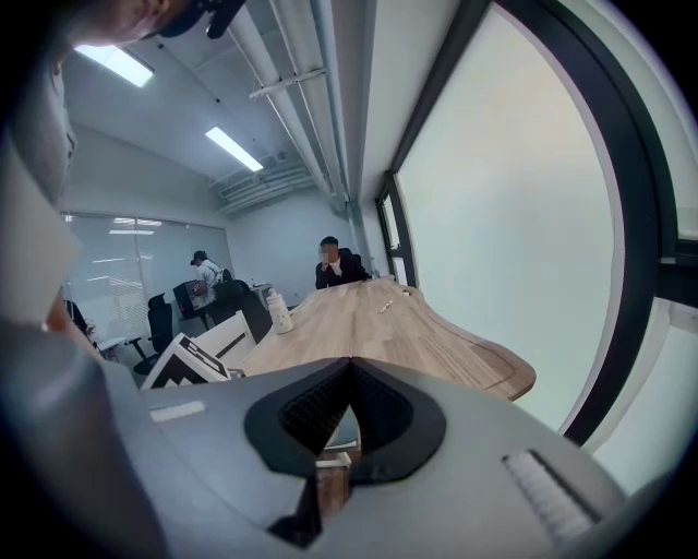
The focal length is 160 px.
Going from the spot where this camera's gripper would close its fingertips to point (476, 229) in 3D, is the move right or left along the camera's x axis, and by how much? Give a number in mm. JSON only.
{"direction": "right", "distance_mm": 592}

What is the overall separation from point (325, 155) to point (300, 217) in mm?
2202

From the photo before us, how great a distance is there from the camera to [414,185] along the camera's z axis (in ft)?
3.833

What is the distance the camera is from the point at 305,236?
11.154ft

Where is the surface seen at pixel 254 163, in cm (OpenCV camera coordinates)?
(-149.4, -173.4, 205.2)

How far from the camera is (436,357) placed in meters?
0.315

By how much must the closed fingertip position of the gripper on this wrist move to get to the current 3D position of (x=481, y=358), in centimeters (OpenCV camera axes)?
(27.4, 11.8, 15.8)

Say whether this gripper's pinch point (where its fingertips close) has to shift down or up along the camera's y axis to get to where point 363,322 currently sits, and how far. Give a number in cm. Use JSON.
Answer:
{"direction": "down", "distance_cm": 12.2}

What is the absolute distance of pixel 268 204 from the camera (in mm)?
3367

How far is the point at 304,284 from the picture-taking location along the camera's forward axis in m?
3.509

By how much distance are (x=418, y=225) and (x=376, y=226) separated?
3.723 feet

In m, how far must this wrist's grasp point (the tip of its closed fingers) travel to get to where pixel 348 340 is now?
0.410

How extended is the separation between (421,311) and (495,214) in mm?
494

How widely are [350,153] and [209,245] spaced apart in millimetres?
3292

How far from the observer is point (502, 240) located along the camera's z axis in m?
0.510

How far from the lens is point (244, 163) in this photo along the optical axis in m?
1.957

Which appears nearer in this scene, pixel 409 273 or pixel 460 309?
pixel 460 309

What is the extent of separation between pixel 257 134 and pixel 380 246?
264.9 cm

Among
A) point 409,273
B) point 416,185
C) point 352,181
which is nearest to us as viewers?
point 416,185

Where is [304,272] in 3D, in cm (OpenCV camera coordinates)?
(-99.9, -5.9, 347.8)

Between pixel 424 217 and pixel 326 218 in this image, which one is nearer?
pixel 424 217

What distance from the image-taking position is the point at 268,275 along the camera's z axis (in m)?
3.524

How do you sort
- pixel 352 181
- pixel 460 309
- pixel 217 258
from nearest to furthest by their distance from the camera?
pixel 460 309
pixel 352 181
pixel 217 258

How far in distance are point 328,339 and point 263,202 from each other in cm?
393.4

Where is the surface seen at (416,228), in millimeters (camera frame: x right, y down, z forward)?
(572, -409, 1370)

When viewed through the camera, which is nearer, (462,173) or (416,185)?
(462,173)

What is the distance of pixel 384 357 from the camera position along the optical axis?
364 millimetres
